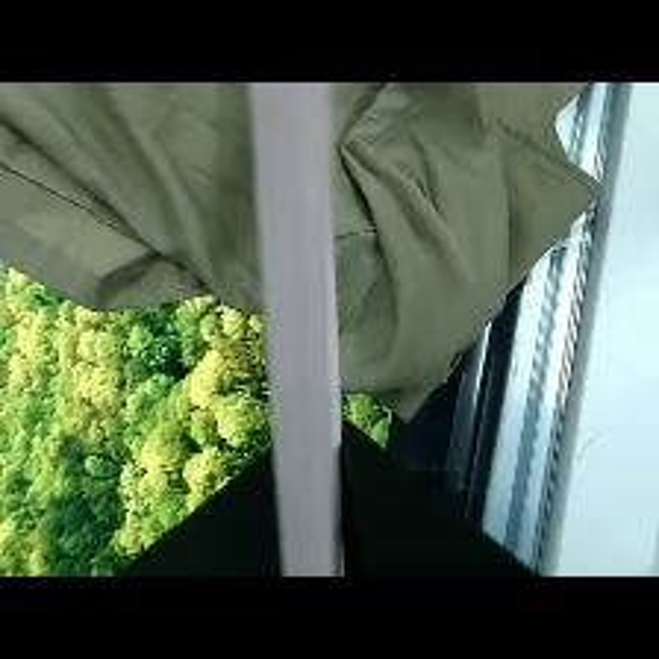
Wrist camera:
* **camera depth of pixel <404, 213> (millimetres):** 362
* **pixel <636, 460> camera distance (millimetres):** 401
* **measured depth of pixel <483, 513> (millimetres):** 391
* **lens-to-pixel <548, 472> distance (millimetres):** 396
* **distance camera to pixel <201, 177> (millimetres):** 368
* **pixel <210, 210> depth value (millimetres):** 368
